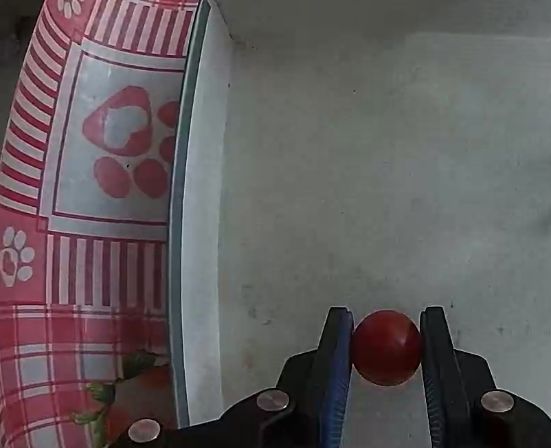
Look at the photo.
Measured from the camera, the closer of the point at (533, 93) and the red tomato seen at (385, 347) is the red tomato seen at (385, 347).
From the viewpoint of this photo, the point at (189, 211) is 13 cm away.
The distance between the lens and the point at (91, 375) is 14 cm.
